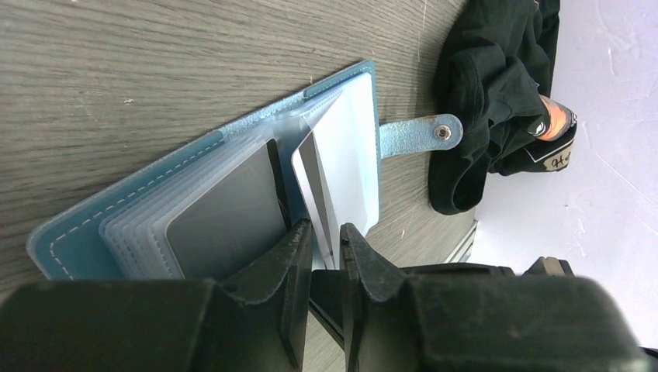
- is the spot at (391, 22) further away than 4 inches from cam
Answer yes or no.
- yes
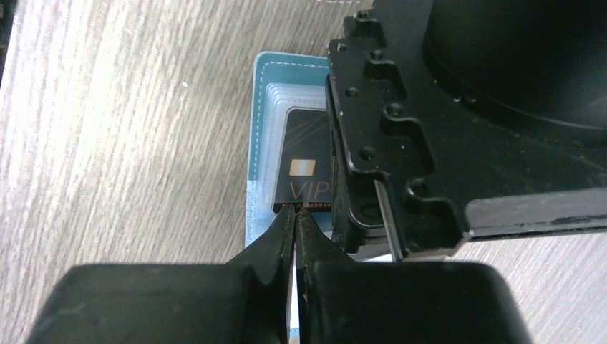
- is the spot at (404, 244) further away than 0.93 inches from cam
Answer yes or no.
- yes
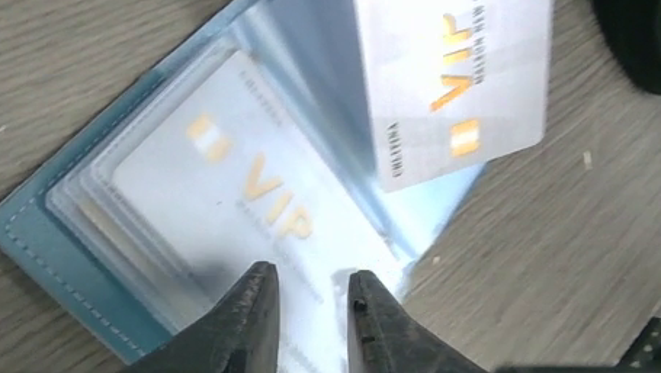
- is the spot at (191, 45) further away than 10 inches from cam
Answer yes or no.
- no
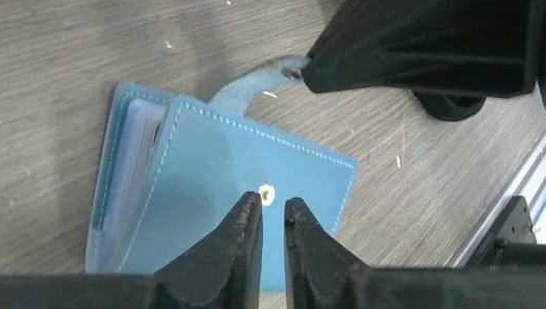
- is the spot at (254, 236) further away than 2.4 inches from cam
Answer yes or no.
- yes
